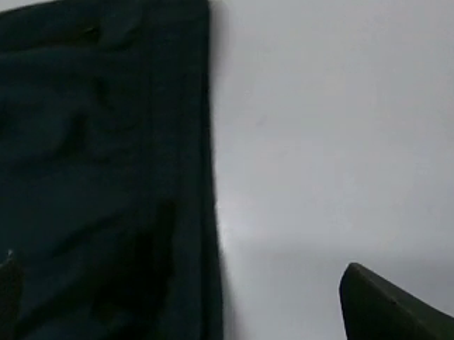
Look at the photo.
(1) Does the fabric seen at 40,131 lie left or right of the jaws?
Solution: left
